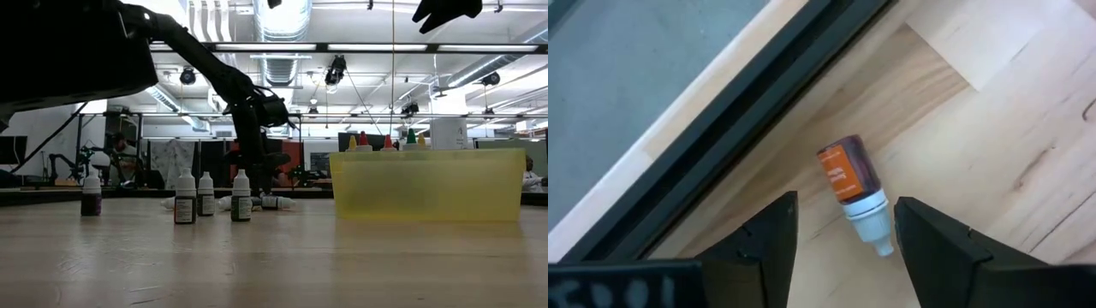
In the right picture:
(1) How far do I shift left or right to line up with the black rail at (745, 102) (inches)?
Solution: Left: 1.6 in
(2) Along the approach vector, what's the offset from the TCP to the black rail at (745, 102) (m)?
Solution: 0.011 m
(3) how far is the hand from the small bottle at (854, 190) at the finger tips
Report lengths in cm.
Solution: 0.8 cm
